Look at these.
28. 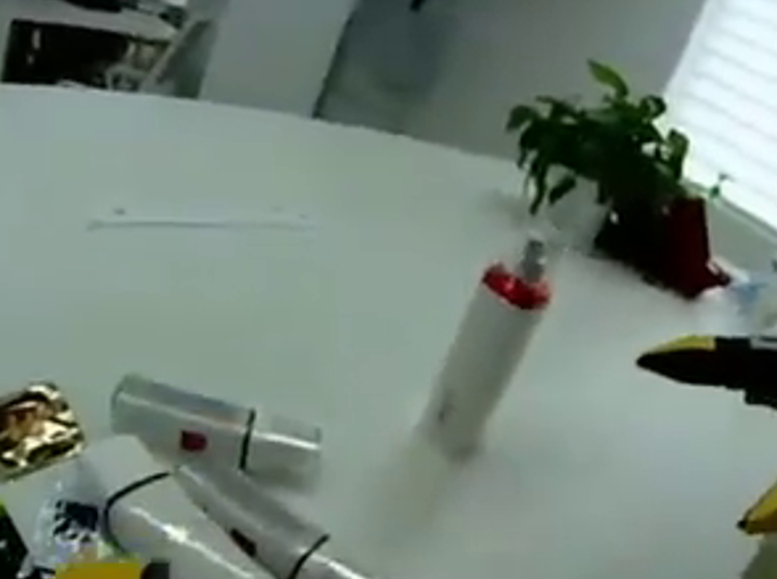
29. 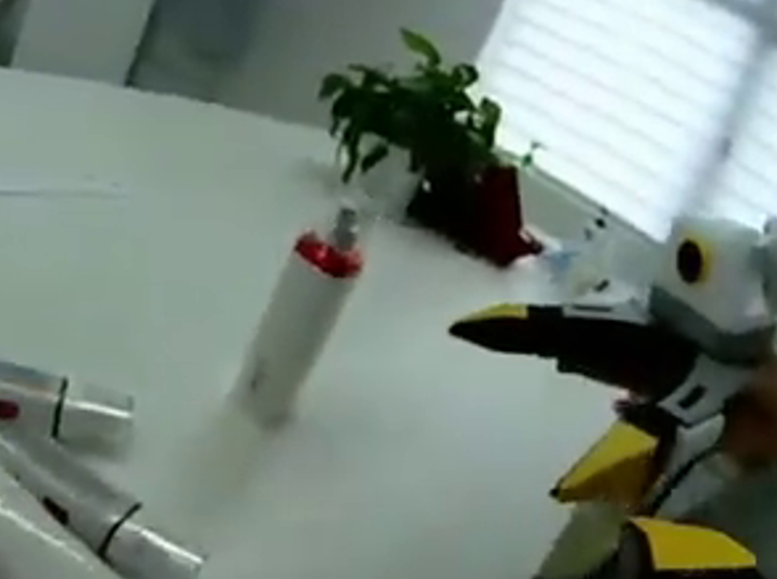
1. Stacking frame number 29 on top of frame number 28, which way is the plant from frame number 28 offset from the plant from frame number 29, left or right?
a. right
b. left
a
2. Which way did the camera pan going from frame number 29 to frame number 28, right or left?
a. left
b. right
a
